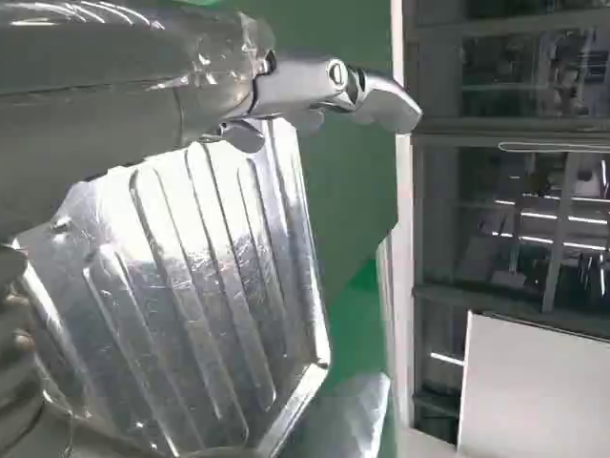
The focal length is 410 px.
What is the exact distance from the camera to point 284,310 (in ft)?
1.251

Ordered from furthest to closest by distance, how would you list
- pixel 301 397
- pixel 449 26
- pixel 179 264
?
pixel 449 26
pixel 301 397
pixel 179 264

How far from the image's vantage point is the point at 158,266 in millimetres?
260

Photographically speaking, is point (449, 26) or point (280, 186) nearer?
point (280, 186)

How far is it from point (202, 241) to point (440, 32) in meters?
2.373

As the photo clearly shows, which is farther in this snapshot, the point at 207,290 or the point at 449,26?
the point at 449,26

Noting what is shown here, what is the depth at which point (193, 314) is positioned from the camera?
0.288 metres

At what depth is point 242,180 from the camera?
0.307 m

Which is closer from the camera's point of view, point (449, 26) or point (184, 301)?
point (184, 301)

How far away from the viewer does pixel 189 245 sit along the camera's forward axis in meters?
0.276

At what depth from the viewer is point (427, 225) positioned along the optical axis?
284.2 cm

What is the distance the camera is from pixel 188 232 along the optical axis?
27.3 centimetres

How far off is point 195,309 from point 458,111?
8.059ft

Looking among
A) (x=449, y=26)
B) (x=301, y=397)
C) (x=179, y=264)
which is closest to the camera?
(x=179, y=264)

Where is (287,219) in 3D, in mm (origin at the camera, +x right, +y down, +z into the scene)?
(-15, -8, 354)

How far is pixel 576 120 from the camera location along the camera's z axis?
211.0cm

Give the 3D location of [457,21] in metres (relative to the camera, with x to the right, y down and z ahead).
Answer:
(0.822, -1.122, 2.189)

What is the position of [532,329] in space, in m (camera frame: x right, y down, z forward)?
(1.438, 0.637, 2.548)

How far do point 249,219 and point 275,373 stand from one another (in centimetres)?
15.9

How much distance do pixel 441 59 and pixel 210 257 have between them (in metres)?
2.382

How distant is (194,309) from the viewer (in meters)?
0.289

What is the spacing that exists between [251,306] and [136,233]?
12.7cm

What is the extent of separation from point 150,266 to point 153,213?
1.34 inches
